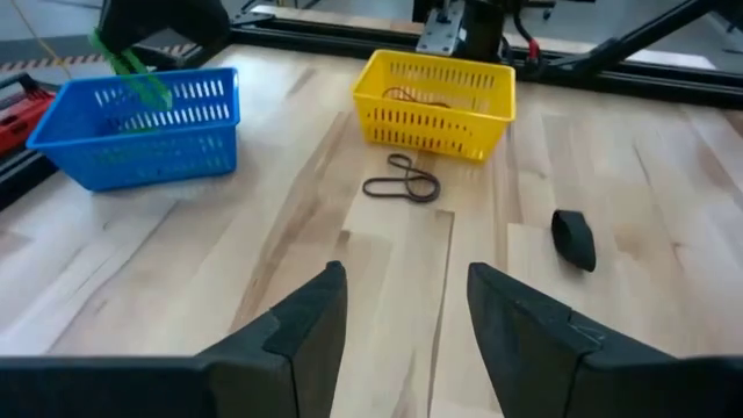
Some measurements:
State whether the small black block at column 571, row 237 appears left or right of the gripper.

Right, as far as I can tell.

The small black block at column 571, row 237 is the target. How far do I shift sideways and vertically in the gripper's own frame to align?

Go 13.5 centimetres to the right and 5.7 centimetres down.

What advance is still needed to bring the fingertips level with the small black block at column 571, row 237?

Approximately 15.9 centimetres.

